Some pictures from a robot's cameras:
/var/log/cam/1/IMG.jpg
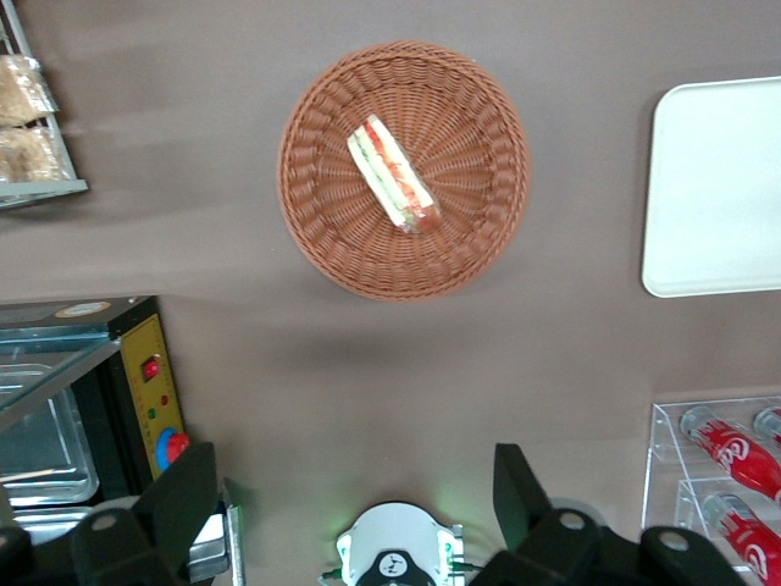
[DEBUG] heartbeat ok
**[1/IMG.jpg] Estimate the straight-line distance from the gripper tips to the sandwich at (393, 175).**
40.5 cm

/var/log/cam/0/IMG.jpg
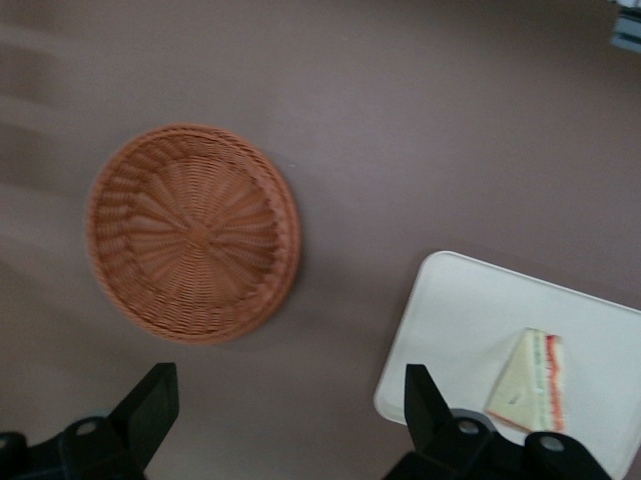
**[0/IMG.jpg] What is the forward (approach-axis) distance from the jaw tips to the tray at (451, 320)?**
37.3 cm

